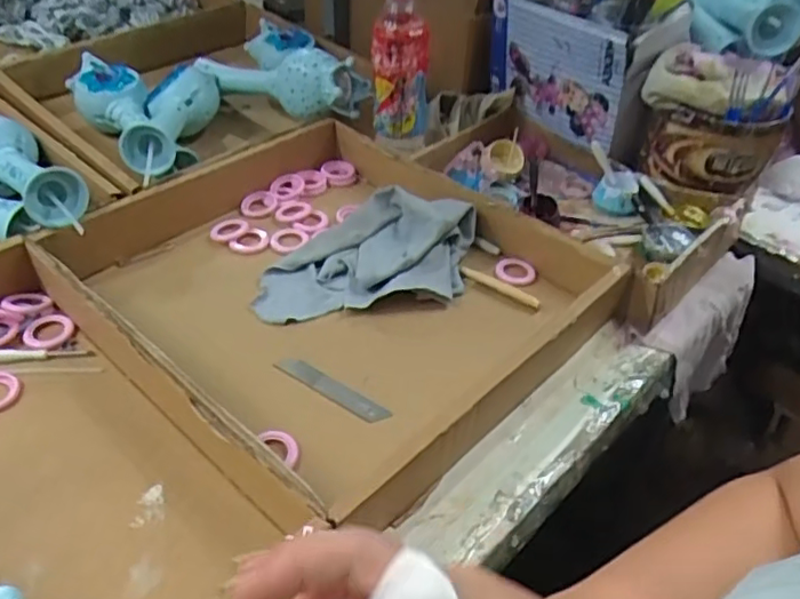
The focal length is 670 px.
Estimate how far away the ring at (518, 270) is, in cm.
63.1
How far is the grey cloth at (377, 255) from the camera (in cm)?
60.8
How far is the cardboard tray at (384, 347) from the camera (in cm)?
57.7
